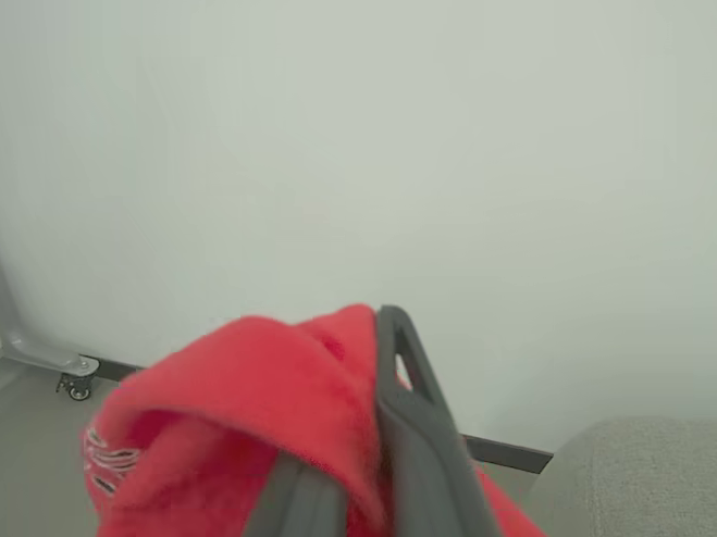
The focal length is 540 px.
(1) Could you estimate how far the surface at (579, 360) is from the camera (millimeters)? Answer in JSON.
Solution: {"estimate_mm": 689}
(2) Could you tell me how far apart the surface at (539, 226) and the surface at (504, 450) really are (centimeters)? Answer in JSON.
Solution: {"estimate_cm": 36.0}
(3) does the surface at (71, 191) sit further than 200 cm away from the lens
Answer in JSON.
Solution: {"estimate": false}
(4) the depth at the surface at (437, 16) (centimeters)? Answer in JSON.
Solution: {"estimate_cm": 56.7}
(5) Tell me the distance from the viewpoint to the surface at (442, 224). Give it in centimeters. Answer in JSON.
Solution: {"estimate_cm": 66.5}
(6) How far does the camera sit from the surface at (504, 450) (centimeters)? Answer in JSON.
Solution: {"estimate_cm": 79.2}
